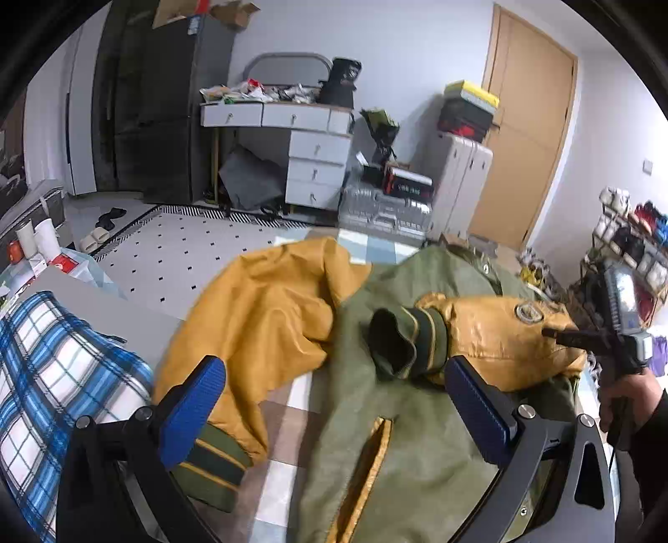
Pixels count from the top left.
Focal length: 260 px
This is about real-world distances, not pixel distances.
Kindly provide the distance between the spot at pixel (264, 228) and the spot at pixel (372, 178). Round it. 24 inches
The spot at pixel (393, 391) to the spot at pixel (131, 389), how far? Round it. 9 inches
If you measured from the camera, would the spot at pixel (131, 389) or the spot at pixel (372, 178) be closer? the spot at pixel (131, 389)
